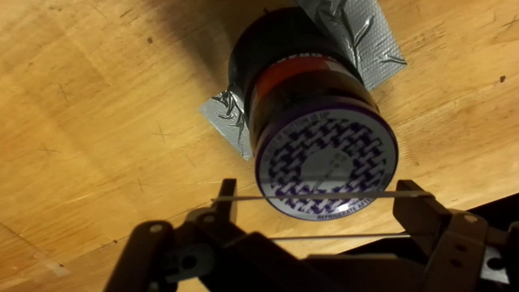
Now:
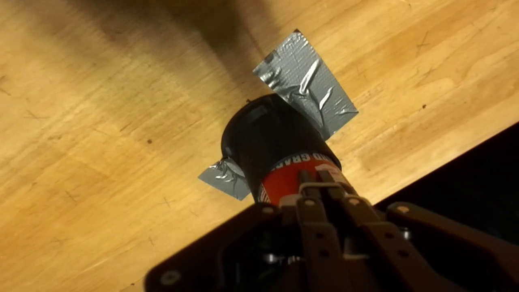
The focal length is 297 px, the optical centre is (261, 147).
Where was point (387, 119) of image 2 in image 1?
[447, 87]
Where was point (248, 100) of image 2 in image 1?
[265, 10]
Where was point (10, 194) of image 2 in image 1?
[7, 70]
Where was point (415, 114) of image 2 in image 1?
[488, 90]
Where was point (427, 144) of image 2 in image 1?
[506, 146]
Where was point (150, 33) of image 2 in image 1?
out of view
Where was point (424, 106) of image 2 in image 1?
[502, 79]
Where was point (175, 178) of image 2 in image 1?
[174, 101]
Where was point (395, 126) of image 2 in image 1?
[457, 101]
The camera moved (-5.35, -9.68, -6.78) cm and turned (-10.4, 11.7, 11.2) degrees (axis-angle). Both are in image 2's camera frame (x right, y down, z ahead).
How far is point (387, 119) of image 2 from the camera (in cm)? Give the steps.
Match in image 1: (447, 87)
Lens distortion: small
Corrected for the turn = (447, 87) rotated by (10.4, -11.7, -11.2) degrees = (361, 8)
Shift in y = 8 - 119 = -111 px
Pixels from centre = 8 - 147 = -139 px
Depth = (focal length × move down - pixels from centre × move ahead) / shift = (297 × (-9.68) - (-139) × (-6.78)) / (-111) = (-2874.96 - 942.42) / (-111) = -3817.38 / (-111) = 34.4 cm
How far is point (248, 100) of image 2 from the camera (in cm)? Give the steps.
Match in image 1: (265, 10)
Lens distortion: small
Corrected for the turn = (265, 10) rotated by (10.4, -11.7, -11.2) degrees = (164, -59)
Shift in y = -59 - 100 = -159 px
Pixels from centre = -59 - 147 = -206 px
Depth = (focal length × move down - pixels from centre × move ahead) / shift = (297 × (-9.68) - (-206) × (-6.78)) / (-159) = (-2874.96 - 1396.68) / (-159) = -4271.64 / (-159) = 26.9 cm
